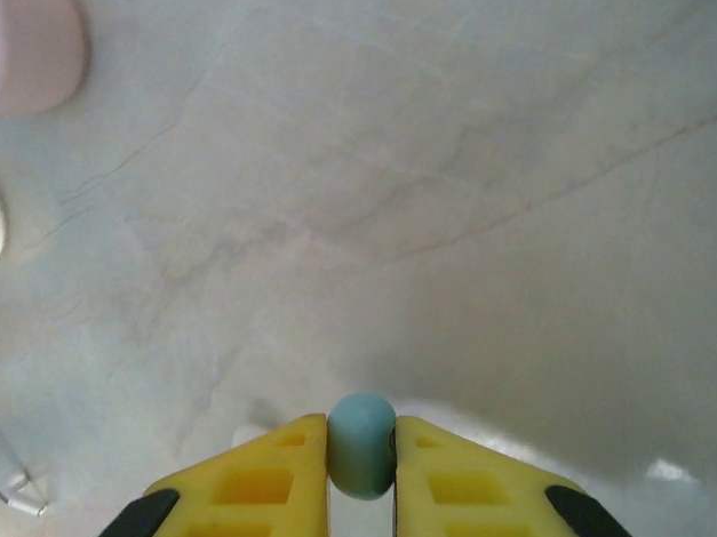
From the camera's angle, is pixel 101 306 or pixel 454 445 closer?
pixel 454 445

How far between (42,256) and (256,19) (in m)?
0.141

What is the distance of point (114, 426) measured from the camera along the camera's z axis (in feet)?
0.603

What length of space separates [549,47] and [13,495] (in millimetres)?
315

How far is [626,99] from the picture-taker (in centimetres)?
7.3

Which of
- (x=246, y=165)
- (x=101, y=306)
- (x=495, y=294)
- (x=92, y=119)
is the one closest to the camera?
(x=495, y=294)

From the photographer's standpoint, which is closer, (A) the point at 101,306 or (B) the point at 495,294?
(B) the point at 495,294

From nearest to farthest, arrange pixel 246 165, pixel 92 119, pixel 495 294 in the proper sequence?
pixel 495 294, pixel 246 165, pixel 92 119

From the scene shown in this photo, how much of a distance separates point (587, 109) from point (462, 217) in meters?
0.028

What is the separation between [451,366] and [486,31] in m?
0.067

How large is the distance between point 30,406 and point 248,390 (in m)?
0.164

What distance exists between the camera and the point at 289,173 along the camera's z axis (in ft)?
0.359

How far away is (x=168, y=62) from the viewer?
0.121 meters

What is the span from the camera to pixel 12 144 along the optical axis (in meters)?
0.174

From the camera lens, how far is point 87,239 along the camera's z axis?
0.162m

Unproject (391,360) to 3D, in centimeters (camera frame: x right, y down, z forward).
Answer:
(0.8, 2.2, 10.7)

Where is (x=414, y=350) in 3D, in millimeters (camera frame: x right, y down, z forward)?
(13, 19, 103)

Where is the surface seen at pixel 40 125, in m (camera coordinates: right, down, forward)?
(-0.115, -0.052, 0.160)

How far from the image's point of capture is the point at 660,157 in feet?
0.236

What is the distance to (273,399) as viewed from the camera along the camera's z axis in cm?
13.0

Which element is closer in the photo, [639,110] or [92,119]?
[639,110]

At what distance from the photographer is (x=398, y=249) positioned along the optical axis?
99 mm

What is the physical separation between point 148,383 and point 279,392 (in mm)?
65
